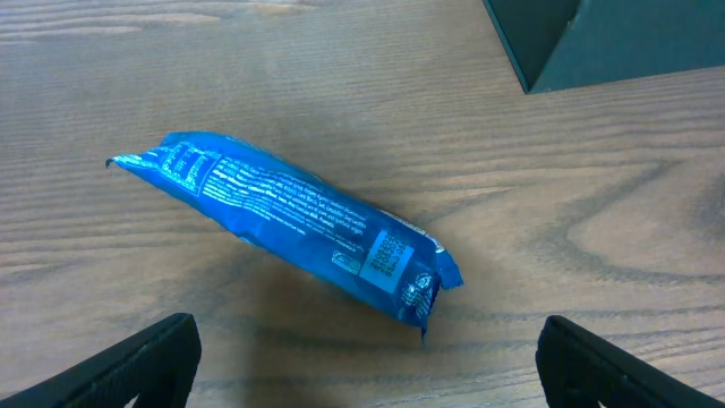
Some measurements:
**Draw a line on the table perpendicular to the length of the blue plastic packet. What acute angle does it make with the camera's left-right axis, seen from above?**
62°

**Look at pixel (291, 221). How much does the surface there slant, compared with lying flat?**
32°

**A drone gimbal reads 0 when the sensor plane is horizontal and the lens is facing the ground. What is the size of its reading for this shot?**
24°

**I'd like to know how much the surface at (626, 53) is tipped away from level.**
84°

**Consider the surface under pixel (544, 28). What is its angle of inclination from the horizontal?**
84°

